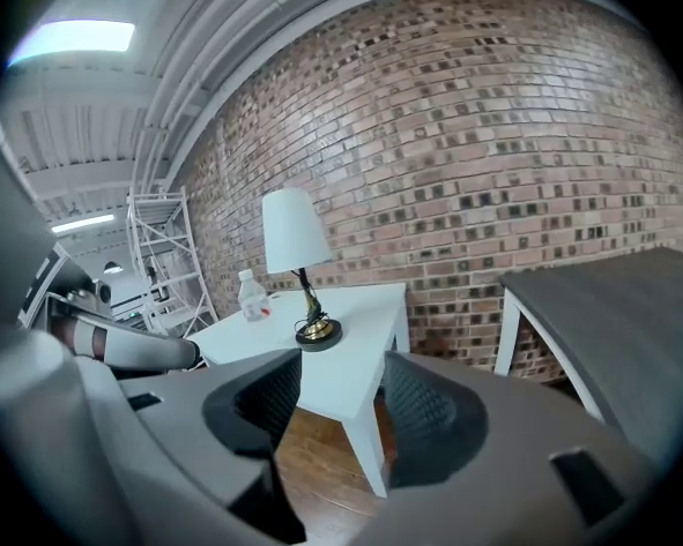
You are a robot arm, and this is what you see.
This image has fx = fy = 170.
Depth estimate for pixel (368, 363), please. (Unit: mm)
329
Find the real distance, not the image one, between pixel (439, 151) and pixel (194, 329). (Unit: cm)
265.9
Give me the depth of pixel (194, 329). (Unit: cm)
166.1
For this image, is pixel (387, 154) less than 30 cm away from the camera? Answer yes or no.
No.
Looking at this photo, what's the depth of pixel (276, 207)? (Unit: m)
0.341
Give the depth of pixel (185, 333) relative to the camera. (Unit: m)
1.574
